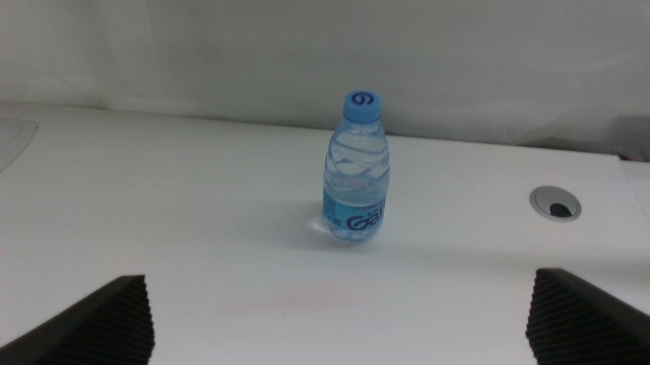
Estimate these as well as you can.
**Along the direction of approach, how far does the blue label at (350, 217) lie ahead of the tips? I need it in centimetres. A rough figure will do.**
approx. 32 centimetres

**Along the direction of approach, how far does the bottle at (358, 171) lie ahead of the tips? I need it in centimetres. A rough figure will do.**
approx. 30 centimetres

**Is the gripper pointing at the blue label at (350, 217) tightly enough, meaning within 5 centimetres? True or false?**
false

